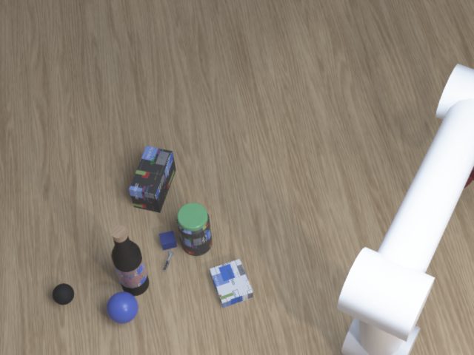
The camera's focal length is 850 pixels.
Let me know the depth of the ball at pixel (63, 293). In metres, please. A rough figure will do. The depth is 1.8 m.
Let me know the depth of the spot at (234, 217). In metres, please. A rough figure will do. The depth is 1.9 m.
Let me know the depth of the block at pixel (168, 239). In metres, please. A rough figure will do. The depth is 1.9 m.
Let me know the depth of the spot at (182, 208). In metres, please. A rough figure will do. The depth is 1.8 m.
Let me know the depth of the spot at (437, 199). In metres, please. A rough figure will do. The depth is 1.3 m.
Let me know the depth of the spot at (346, 75). In metres, please. A rough figure will do. The depth is 2.1 m.
From the viewpoint of this shot, is the box at pixel (231, 283) under 2.7 m away? True or false? true
